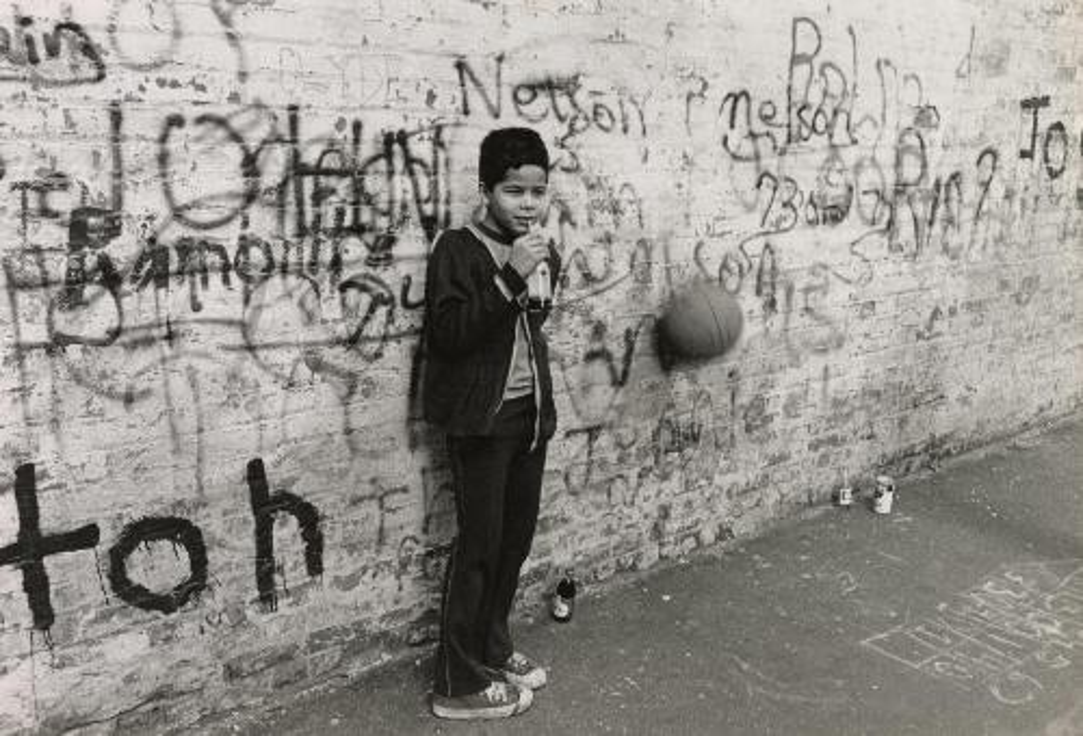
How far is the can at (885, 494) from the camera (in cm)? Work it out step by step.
Endpoints: (885, 474), (883, 514)
Physical size ≈ 24.3 cm
Size in pixels = √((885 - 883)² + (514 - 474)²) = 40 px
Focal length ≈ 960 px
Depth = focal length · physical size / size in pixels = 960 · 24.3 / 40 = 583.2 cm
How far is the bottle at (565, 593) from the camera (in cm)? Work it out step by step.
Endpoints: (569, 571), (559, 622)
Physical size ≈ 24.2 cm
Size in pixels = √((569 - 559)² + (622 - 571)²) = 52 px
Depth = focal length · physical size / size in pixels = 960 · 24.2 / 52 = 446.8 cm
